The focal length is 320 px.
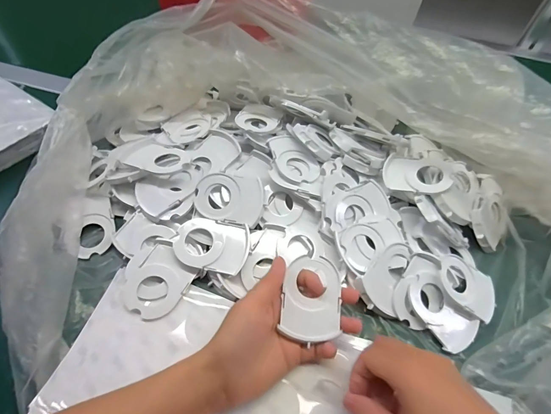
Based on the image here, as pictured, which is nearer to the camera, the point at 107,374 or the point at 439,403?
the point at 439,403

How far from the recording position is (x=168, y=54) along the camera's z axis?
1.296 ft

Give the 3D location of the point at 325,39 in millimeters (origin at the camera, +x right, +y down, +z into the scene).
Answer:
(66, -218, 419)

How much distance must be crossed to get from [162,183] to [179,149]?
0.050 metres

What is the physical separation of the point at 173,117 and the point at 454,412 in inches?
16.89

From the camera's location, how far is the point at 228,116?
43.2 cm

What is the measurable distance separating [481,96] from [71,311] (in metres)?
0.508

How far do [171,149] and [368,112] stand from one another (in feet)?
0.986

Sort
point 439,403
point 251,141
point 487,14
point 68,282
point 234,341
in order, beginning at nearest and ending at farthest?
1. point 439,403
2. point 234,341
3. point 68,282
4. point 251,141
5. point 487,14

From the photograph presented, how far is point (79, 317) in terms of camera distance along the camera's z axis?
0.320 metres

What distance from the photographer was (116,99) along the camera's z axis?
1.328ft

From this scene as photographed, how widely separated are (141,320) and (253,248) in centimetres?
13.1

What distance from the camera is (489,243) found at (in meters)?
0.389

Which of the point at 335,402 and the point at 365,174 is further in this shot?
the point at 365,174

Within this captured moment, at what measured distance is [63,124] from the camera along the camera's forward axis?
34.5cm

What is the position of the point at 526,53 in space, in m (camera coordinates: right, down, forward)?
(0.558, -0.342, 0.715)

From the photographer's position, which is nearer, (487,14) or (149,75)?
(149,75)

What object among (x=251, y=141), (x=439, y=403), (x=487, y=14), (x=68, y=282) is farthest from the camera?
(x=487, y=14)

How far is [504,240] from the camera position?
0.403m

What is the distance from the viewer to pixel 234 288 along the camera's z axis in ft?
1.100

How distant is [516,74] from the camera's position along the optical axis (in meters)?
0.372

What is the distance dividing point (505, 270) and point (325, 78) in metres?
0.320

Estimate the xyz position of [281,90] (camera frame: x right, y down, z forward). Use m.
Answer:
(0.008, -0.155, 0.427)
